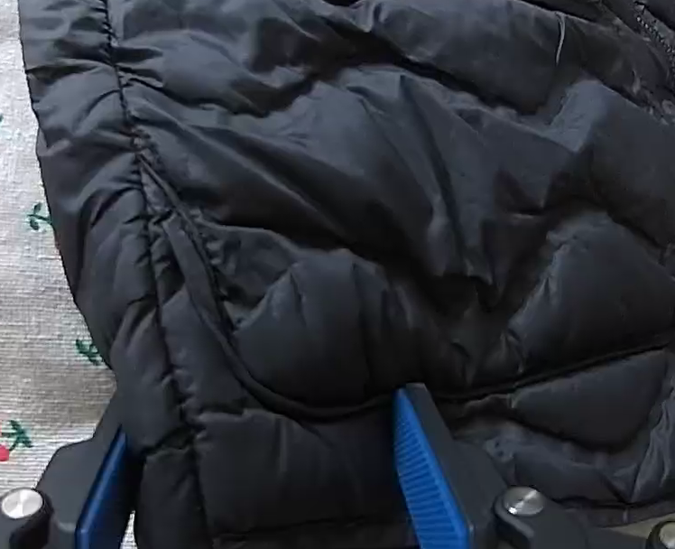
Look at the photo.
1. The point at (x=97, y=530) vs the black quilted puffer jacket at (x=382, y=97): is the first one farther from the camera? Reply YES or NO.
NO.
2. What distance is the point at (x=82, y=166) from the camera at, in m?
0.118
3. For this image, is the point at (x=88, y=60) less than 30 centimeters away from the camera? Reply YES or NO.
YES.
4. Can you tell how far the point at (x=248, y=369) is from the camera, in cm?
11.0
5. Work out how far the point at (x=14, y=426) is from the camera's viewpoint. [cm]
11.0
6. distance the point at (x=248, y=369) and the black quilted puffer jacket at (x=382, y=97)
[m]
0.083
